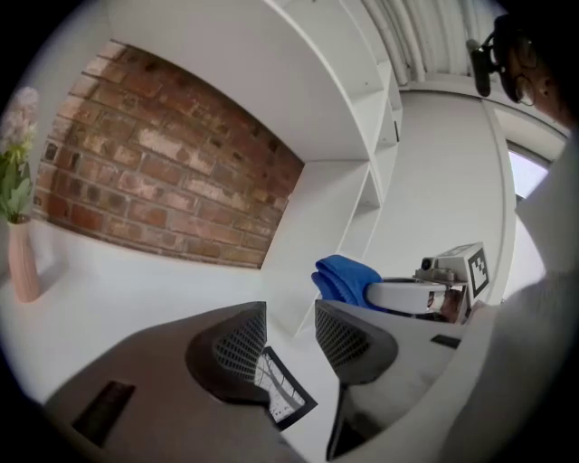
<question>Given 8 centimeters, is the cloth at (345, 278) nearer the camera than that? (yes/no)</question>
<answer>no</answer>
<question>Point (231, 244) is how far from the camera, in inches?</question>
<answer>~18.1 inches</answer>
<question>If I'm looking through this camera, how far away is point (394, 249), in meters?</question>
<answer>~0.685 meters</answer>
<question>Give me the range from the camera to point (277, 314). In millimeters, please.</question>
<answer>~367 millimeters</answer>
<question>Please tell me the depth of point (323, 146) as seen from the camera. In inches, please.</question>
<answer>~13.3 inches</answer>
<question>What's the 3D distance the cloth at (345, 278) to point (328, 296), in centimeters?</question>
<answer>~3.0 centimeters</answer>
